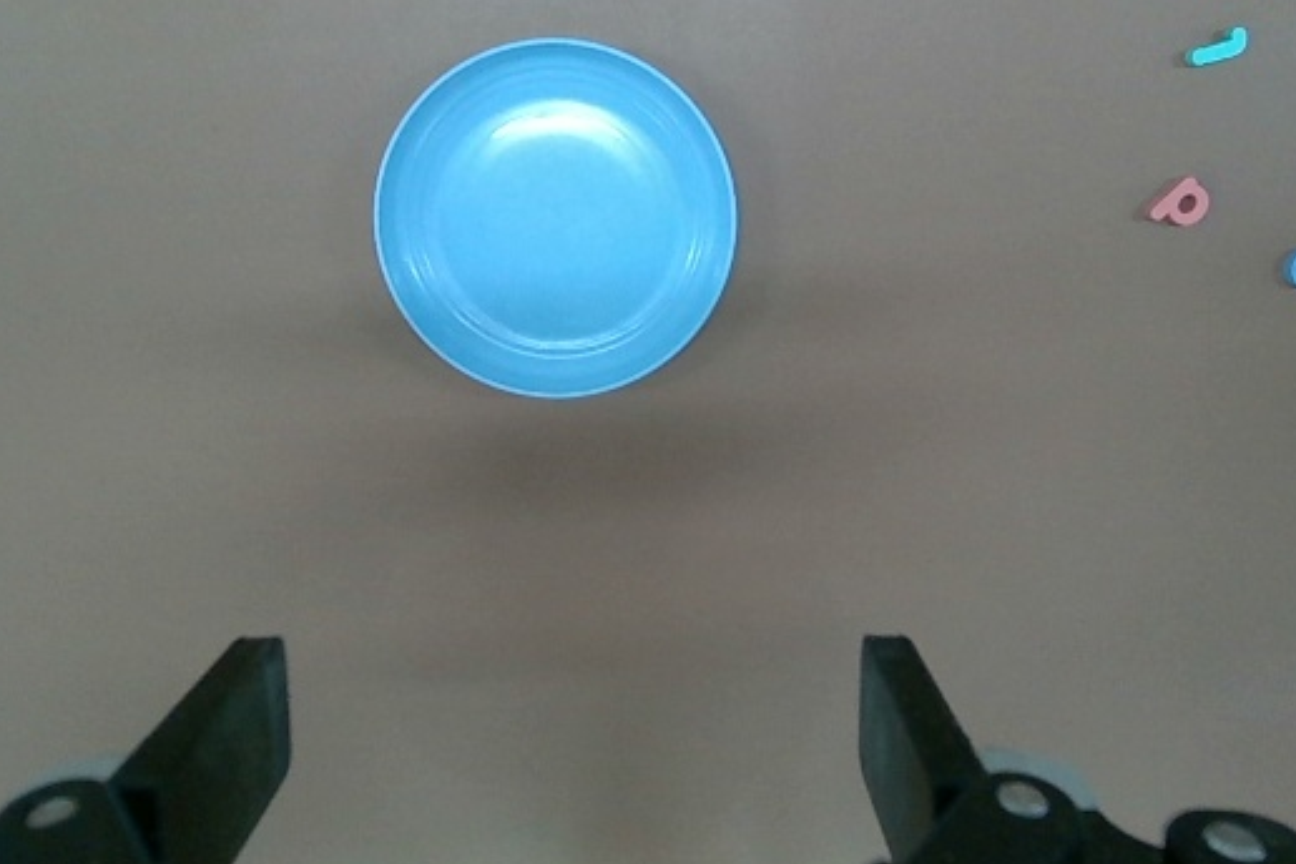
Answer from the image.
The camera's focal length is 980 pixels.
How wide is the blue plate, so I know how far to open the claw? (Unit: cm) No need to be exact. Digits only.
20
